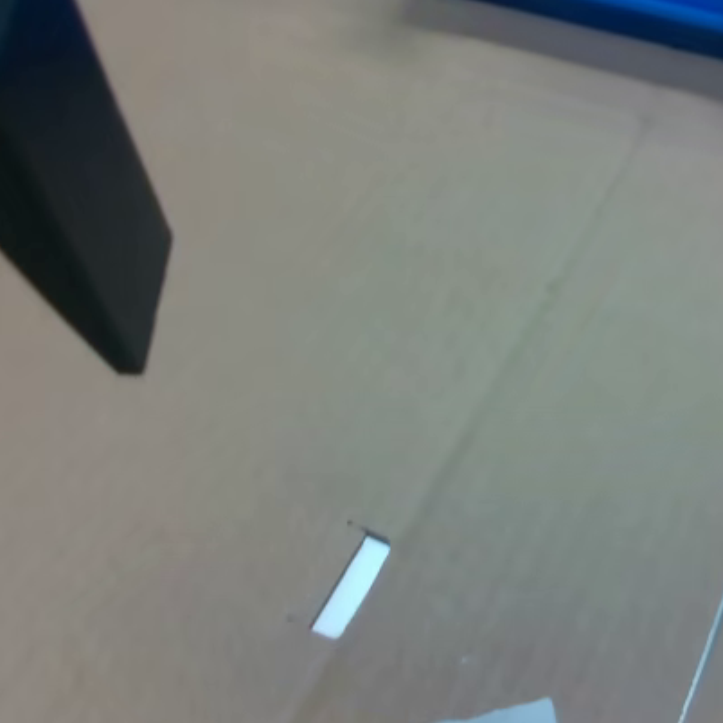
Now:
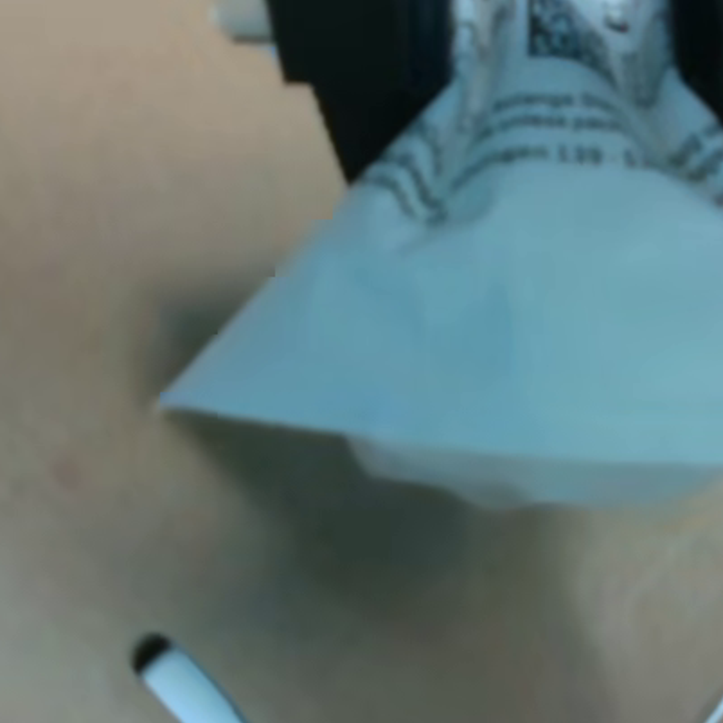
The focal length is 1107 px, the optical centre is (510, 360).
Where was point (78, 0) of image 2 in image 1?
out of view
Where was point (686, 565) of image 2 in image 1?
out of view
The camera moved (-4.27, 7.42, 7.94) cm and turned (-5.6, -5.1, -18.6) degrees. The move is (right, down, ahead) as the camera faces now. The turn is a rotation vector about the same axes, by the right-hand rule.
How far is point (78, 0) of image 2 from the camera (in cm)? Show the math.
In image 1: out of view, so can't triangulate
Estimated depth ≈ 17.9 cm
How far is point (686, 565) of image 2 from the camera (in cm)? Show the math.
In image 1: out of view, so can't triangulate
Estimated depth ≈ 14.0 cm
